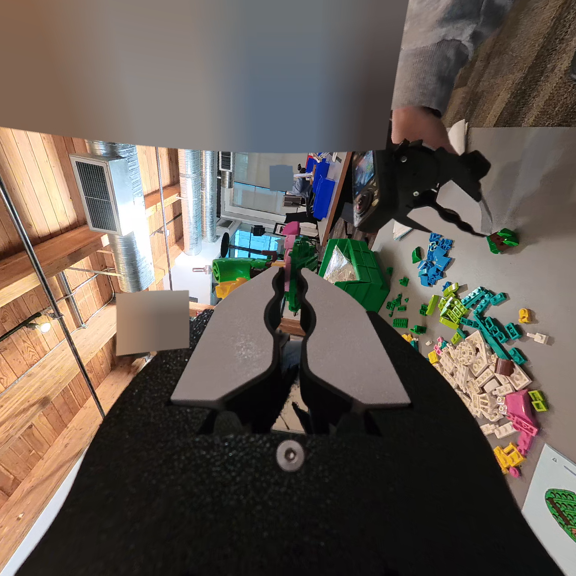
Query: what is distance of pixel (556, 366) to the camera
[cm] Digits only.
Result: 20.8
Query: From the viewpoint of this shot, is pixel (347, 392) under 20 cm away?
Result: yes
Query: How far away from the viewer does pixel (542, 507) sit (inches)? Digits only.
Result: 7.8
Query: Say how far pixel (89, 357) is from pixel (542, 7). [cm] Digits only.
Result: 456.9
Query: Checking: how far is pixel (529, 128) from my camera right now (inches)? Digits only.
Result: 10.9
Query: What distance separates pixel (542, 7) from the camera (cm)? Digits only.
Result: 110.8
